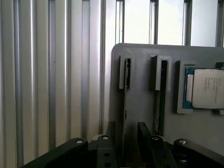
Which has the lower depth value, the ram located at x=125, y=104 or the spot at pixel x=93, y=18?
The ram located at x=125, y=104
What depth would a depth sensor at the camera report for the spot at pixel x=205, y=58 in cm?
17.3cm
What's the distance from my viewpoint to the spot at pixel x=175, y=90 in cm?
17.5cm
